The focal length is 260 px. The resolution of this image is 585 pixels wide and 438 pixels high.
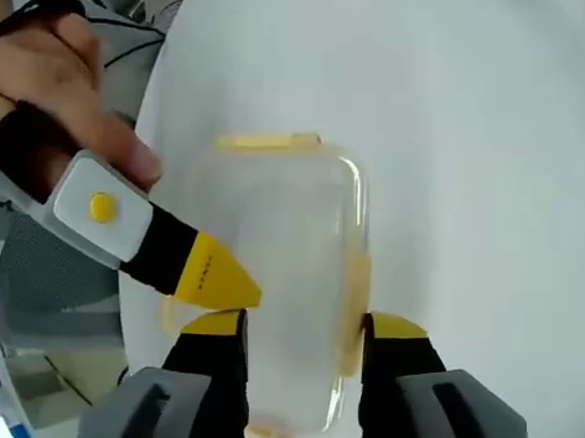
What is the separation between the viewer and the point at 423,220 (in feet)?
0.581

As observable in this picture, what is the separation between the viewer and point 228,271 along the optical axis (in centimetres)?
9.5

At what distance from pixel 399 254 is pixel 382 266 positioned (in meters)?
0.016

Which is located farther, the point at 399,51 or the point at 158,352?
the point at 158,352

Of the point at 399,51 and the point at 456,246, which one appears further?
the point at 399,51

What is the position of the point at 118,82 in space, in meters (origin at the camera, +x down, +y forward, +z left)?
(-0.179, 0.262, 0.238)

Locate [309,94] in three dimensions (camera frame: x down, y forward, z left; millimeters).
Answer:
(-108, 210, -14)

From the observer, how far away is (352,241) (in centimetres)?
18.9

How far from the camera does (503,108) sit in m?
0.162

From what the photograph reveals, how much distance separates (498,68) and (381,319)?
0.839ft

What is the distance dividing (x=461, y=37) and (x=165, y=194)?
1.128 ft

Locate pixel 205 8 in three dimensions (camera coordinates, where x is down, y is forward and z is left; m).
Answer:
(-0.300, 0.271, 0.129)

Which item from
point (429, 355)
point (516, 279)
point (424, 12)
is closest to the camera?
point (429, 355)

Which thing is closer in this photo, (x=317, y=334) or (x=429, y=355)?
(x=429, y=355)

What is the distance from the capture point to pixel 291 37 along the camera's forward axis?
22.3 cm

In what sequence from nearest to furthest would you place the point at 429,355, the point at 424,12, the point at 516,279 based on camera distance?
the point at 429,355
the point at 516,279
the point at 424,12

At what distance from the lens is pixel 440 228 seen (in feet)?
0.567

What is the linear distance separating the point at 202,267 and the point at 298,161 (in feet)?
0.465

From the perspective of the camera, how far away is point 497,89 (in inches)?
6.47

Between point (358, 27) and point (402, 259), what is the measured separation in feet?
0.728

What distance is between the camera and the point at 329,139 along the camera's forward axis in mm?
202

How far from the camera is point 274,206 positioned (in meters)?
0.208

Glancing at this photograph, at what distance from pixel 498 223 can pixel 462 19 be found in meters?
0.222
